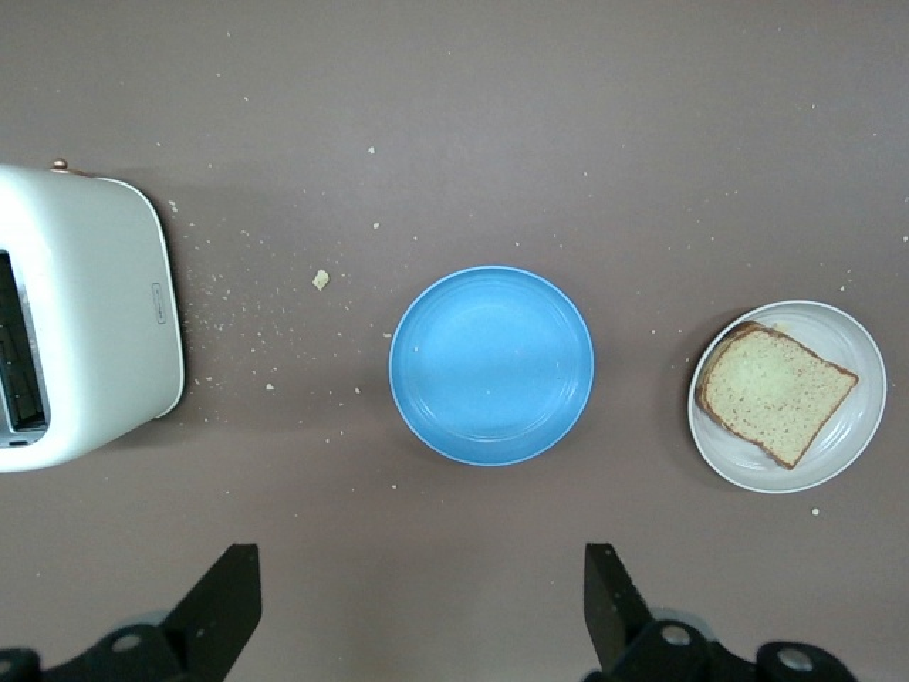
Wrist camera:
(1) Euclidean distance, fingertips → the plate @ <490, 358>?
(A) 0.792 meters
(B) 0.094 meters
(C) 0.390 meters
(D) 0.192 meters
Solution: C
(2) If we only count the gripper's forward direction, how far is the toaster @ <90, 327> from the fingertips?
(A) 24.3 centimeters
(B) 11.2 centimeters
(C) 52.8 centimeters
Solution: A
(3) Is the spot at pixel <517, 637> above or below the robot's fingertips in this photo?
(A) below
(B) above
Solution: A
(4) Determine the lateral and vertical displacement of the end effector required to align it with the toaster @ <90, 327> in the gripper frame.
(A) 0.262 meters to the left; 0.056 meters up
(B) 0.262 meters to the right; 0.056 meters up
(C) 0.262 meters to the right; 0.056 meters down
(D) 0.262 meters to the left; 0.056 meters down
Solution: A
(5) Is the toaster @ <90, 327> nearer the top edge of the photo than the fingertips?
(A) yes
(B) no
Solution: A
